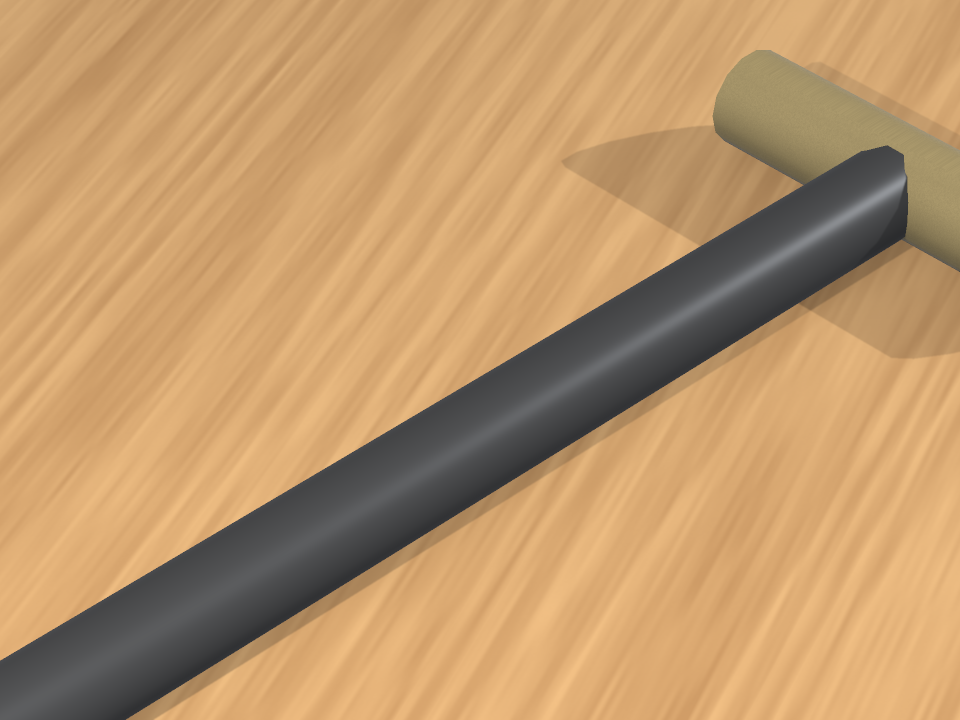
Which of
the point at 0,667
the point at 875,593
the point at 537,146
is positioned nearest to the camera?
the point at 0,667

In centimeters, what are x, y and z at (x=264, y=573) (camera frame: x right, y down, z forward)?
(-4.7, 4.6, 72.9)

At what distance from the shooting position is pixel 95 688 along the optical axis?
70.4 cm

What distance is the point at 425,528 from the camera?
2.491 ft

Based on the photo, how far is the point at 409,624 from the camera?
2.456 ft

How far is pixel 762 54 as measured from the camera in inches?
34.76

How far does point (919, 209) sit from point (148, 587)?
23.4 centimetres

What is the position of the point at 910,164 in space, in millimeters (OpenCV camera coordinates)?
(108, -49, 845)

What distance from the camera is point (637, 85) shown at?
0.92m

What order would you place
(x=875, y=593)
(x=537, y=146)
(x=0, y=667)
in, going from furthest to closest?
(x=537, y=146) > (x=875, y=593) > (x=0, y=667)

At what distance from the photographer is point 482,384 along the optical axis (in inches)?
30.54

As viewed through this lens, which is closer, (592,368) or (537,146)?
(592,368)

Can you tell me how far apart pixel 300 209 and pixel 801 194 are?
13.3 centimetres

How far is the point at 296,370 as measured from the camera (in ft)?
2.69

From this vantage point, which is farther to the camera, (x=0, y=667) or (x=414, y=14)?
(x=414, y=14)

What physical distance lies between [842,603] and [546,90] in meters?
0.22

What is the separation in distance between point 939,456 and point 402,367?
0.434ft

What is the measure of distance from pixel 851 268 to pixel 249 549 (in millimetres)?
190

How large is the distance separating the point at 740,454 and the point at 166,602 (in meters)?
0.15

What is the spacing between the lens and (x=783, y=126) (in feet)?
2.85

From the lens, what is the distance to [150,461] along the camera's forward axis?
0.79m

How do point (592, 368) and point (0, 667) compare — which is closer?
point (0, 667)

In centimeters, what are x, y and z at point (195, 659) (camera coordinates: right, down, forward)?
(-6.1, 6.4, 72.0)
